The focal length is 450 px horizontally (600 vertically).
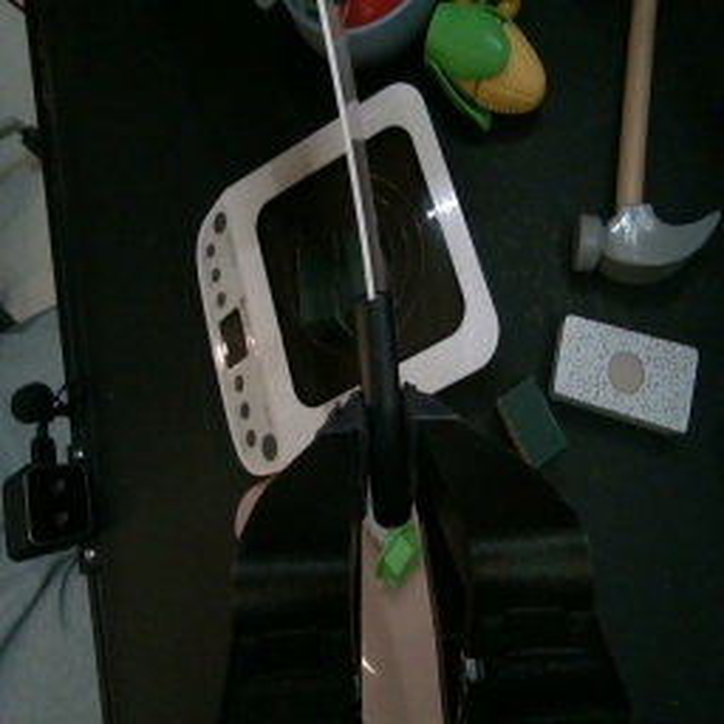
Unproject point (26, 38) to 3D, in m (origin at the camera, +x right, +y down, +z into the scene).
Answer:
(-0.333, -0.237, 0.434)

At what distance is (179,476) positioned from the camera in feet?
1.047

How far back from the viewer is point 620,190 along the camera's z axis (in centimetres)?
26.8

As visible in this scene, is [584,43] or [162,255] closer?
[584,43]

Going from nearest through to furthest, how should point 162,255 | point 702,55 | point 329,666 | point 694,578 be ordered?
point 329,666
point 694,578
point 702,55
point 162,255

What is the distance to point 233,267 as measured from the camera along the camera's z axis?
30.9 centimetres

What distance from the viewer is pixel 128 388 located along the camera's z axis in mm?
340

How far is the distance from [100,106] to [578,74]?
395 millimetres

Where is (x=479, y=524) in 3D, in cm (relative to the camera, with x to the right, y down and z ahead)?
(1.9, 2.1, 7.5)

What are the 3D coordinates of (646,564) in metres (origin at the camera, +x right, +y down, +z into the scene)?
(0.158, 0.086, 0.247)

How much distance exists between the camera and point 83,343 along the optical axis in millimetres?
356

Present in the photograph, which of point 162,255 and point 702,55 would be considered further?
point 162,255

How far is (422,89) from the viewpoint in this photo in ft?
1.060

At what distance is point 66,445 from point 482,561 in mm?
371

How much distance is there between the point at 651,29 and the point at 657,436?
19.2 centimetres

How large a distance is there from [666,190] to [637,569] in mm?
174

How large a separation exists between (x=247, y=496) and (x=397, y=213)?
6.93 inches

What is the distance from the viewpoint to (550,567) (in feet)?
0.237

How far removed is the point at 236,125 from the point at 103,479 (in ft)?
0.757

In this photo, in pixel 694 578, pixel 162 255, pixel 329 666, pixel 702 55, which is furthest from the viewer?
pixel 162 255

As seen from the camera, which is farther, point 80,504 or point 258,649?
point 80,504

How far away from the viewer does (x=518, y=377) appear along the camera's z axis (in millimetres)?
277

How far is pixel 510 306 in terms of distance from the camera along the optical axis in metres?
0.286
